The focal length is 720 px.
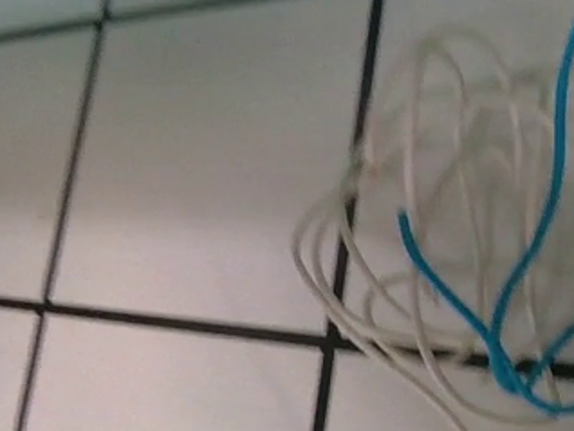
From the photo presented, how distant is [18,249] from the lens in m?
0.23

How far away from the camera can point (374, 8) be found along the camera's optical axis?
0.20 m

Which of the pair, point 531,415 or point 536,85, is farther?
point 536,85

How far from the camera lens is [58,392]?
0.21 metres

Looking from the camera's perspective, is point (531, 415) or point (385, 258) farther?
point (385, 258)

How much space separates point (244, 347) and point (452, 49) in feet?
0.30

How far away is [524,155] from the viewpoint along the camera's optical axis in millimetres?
169

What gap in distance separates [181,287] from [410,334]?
68mm

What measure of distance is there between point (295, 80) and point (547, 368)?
0.332 ft

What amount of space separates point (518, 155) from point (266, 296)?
0.07 metres

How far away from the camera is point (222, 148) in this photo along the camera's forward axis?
0.681 ft

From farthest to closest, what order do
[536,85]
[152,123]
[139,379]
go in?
[152,123] > [139,379] > [536,85]

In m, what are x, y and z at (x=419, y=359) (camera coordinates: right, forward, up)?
(0.031, 0.166, -0.034)

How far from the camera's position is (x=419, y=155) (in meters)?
0.18

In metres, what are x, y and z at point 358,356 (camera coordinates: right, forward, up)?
(0.017, 0.172, -0.034)

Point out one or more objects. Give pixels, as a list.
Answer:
- whitish wire (434, 186)

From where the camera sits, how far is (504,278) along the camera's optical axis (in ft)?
0.53

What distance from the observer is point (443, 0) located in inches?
7.44
